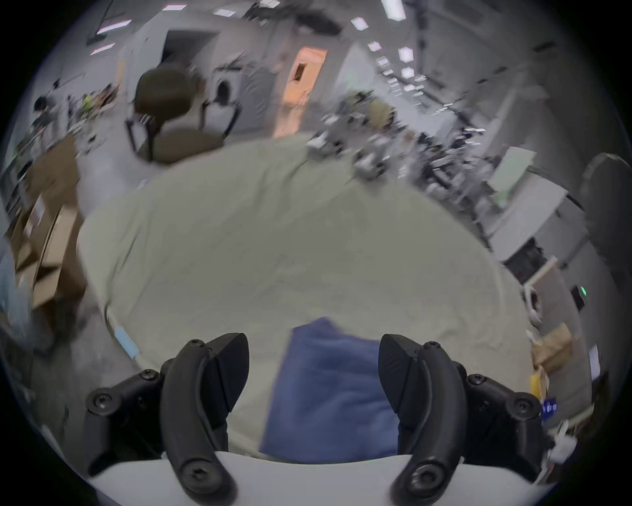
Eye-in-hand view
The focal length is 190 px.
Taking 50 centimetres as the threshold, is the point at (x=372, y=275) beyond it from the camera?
no

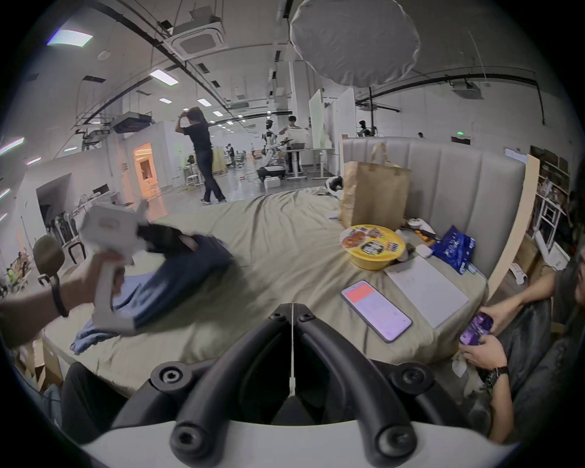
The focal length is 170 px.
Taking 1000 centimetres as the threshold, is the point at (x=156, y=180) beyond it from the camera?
no

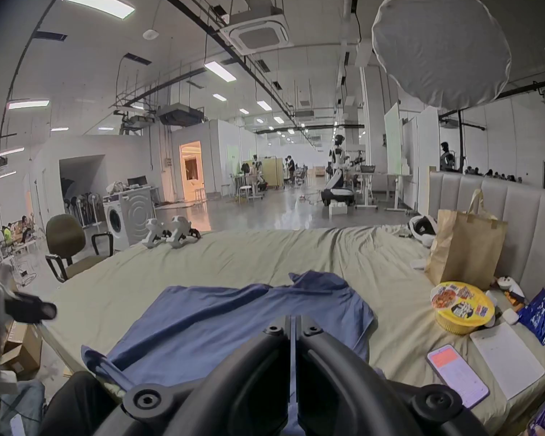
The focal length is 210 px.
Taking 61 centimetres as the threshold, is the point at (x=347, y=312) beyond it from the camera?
no

